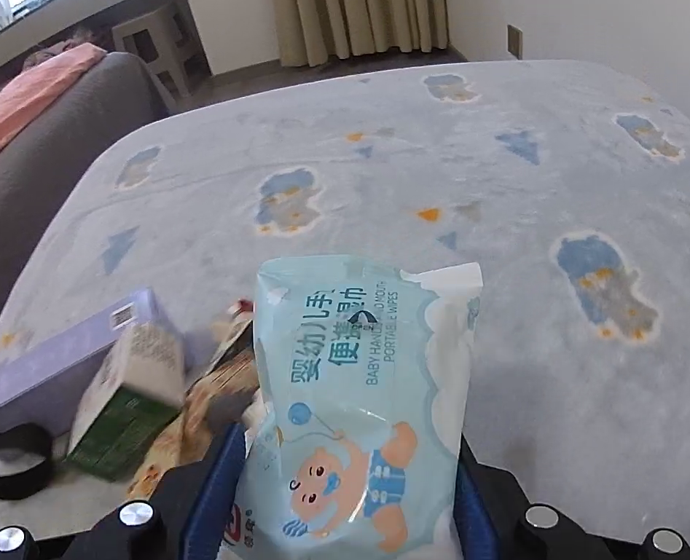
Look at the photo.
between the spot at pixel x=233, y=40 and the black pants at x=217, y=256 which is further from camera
Not in this picture
